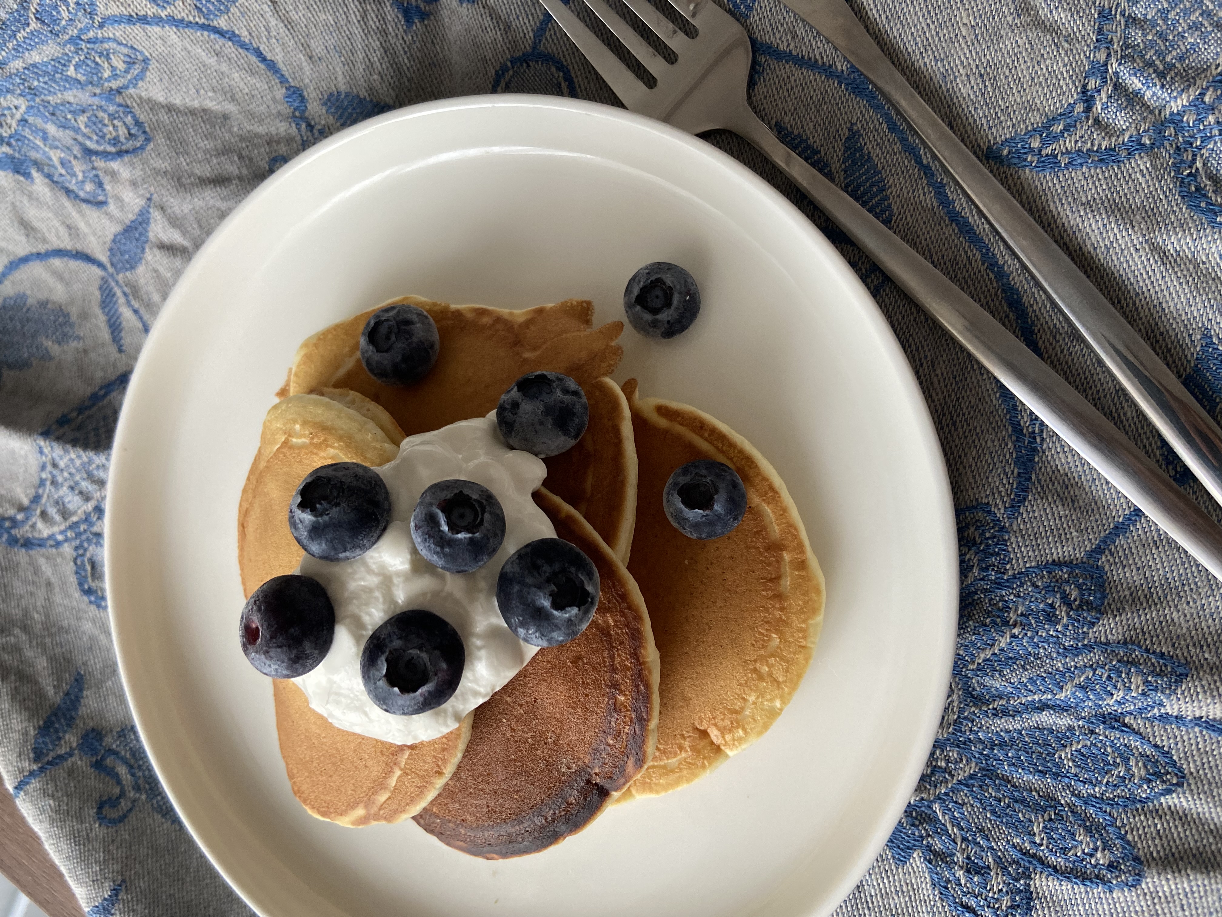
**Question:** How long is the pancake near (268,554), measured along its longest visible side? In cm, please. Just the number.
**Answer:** 8.4

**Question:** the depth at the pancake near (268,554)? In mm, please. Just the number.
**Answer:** 195

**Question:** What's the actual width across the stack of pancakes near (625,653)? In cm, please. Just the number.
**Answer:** 11.1

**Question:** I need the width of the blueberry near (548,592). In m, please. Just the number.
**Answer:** 0.018

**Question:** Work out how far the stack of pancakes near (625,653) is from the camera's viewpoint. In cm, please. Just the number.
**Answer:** 18.0

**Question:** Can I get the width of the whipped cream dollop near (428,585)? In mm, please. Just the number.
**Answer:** 43

